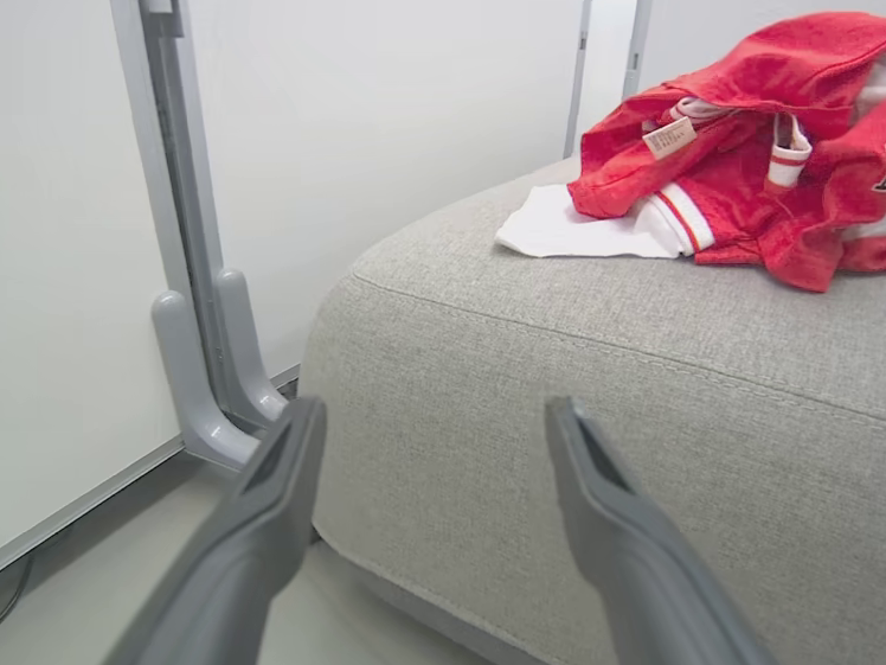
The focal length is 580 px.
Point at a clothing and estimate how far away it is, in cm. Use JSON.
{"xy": [761, 165], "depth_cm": 32.4}
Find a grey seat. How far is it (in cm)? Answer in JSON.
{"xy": [761, 436], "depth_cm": 26.8}
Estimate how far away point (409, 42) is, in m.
0.813
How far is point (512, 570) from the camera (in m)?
0.364
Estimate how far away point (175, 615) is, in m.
0.067
